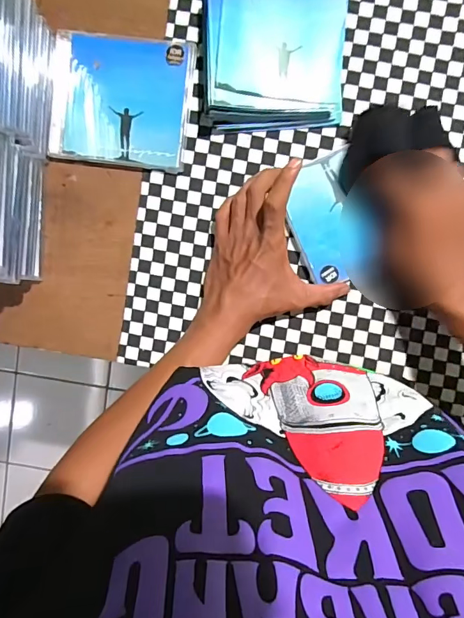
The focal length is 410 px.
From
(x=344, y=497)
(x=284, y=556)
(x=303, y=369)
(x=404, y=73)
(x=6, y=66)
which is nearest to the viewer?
(x=284, y=556)

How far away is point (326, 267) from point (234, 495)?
0.27 m

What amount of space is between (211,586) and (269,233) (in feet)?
0.94

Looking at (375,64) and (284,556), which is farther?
(375,64)

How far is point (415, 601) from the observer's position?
15.5 cm

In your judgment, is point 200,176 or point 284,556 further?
point 200,176

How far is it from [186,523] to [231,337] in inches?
8.52

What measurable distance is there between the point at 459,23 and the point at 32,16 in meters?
0.42

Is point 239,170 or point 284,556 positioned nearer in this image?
point 284,556

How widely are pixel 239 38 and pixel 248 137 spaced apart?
0.288 feet

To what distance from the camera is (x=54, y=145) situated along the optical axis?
43.4 centimetres

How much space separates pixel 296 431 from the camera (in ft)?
0.86

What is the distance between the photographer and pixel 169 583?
0.518 ft

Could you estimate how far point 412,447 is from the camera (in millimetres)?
244

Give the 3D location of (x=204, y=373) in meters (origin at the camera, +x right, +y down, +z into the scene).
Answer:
(-0.022, 0.051, 0.321)

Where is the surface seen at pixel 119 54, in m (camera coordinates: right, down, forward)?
(-0.117, -0.265, 0.427)

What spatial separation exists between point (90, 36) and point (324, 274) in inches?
13.72

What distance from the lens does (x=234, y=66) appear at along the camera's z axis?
0.39 m

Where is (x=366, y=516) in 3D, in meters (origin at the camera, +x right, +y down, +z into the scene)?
(0.065, 0.101, 0.199)

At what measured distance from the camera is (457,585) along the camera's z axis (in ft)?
0.52

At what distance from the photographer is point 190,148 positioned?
43.0cm

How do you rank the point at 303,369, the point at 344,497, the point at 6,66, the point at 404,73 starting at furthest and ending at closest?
1. the point at 404,73
2. the point at 6,66
3. the point at 303,369
4. the point at 344,497

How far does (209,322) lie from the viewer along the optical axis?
0.39m
